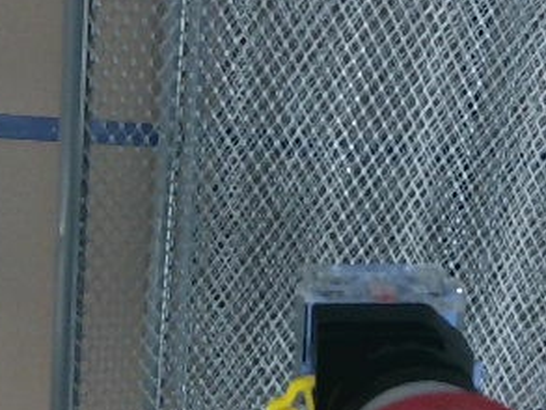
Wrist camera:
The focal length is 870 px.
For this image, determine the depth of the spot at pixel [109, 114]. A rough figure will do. About 36 centimeters.
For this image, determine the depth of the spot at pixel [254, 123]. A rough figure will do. About 35 centimeters.
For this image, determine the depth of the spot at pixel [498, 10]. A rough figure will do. About 34 centimeters.
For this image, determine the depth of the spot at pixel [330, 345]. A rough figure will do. About 19 centimeters.
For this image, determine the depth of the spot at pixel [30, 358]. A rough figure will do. About 39 centimeters.
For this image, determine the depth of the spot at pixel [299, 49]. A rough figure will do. About 34 centimeters.
